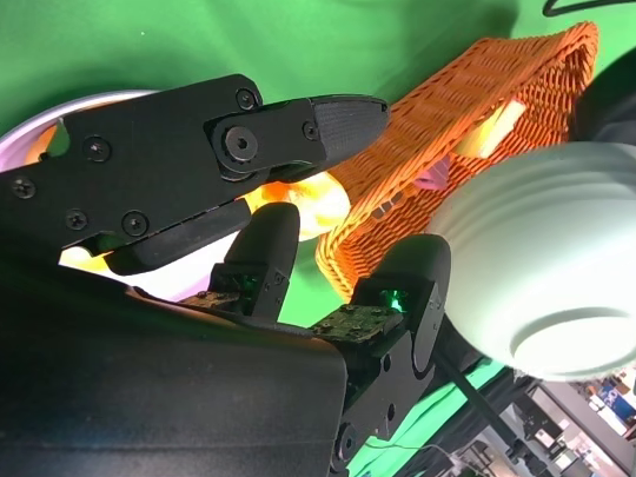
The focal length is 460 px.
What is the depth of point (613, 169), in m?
0.280
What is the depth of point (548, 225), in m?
0.283
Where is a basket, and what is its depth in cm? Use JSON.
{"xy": [542, 72], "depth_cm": 32.9}
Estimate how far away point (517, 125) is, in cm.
49.4
